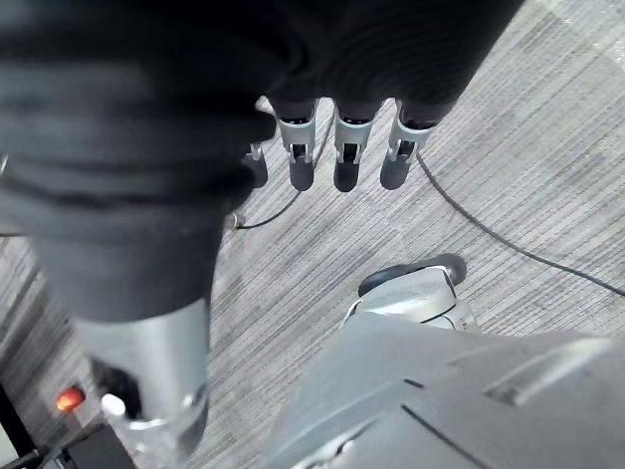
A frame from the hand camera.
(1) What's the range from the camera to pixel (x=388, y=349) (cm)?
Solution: 16.8 cm
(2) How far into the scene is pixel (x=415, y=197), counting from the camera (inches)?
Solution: 20.8 in
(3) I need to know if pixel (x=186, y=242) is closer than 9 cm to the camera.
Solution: yes
